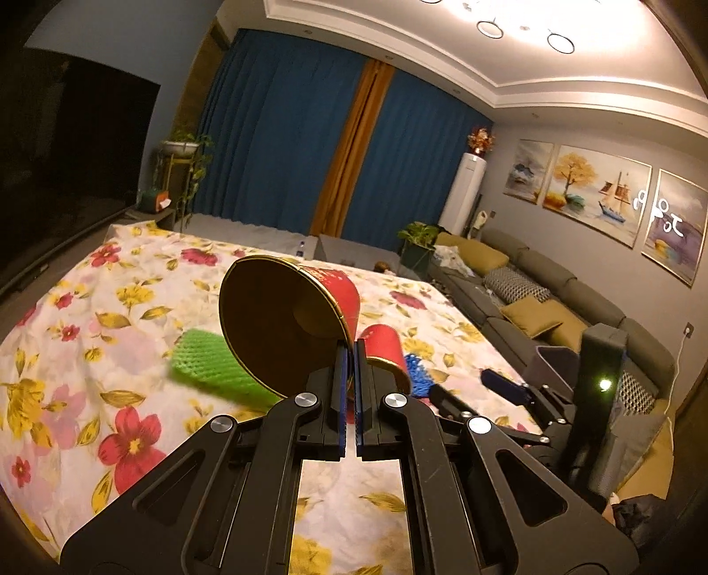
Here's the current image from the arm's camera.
the sofa at pixel [571, 300] observed depth (m) ... 1.67
the red paper cup at pixel [288, 319] camera depth (m) ... 0.17
depth of point [417, 218] (m) ... 3.45
